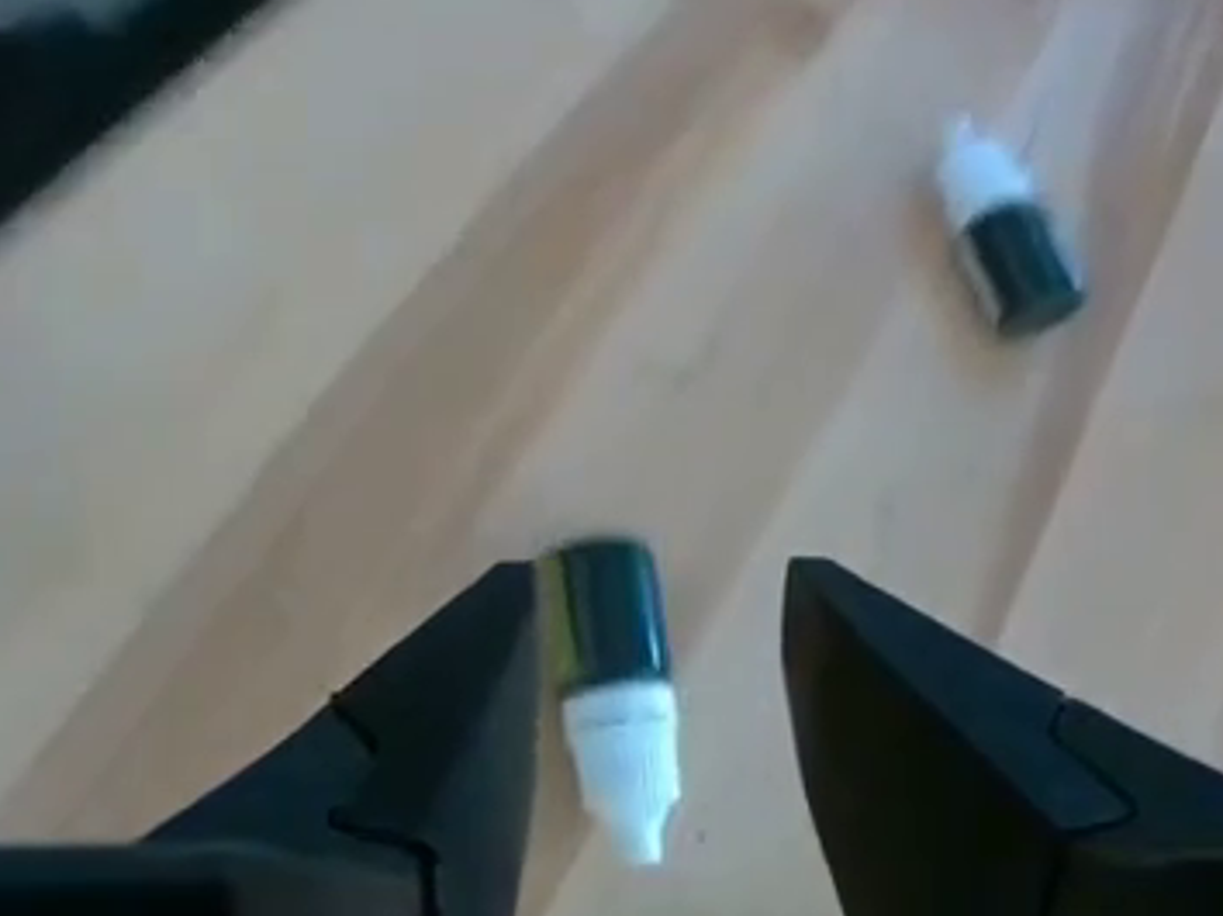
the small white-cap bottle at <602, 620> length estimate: 47 millimetres
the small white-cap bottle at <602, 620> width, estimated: 17 millimetres
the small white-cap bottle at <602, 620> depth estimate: 170 millimetres
